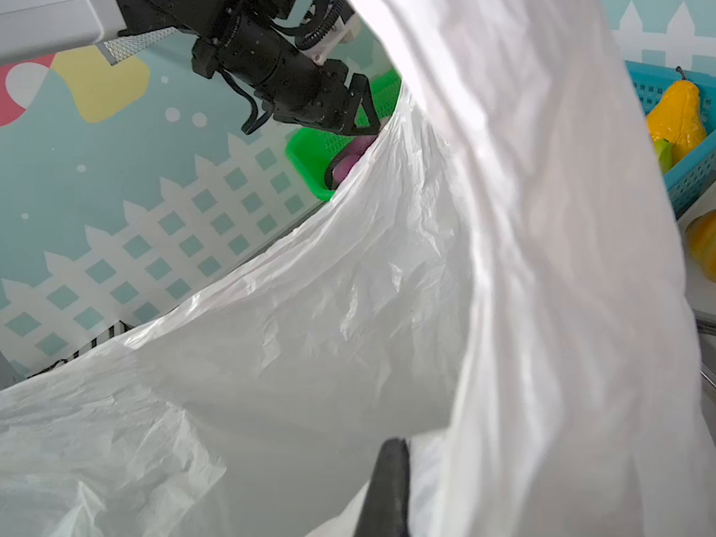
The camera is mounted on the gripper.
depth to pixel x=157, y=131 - 66.3 cm
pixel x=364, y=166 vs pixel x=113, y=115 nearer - Pixel x=364, y=166
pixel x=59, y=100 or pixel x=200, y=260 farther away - Pixel x=200, y=260
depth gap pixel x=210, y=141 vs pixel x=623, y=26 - 23.3 cm
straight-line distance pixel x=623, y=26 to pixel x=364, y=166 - 48.2 cm
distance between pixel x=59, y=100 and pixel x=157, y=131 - 11.5 cm
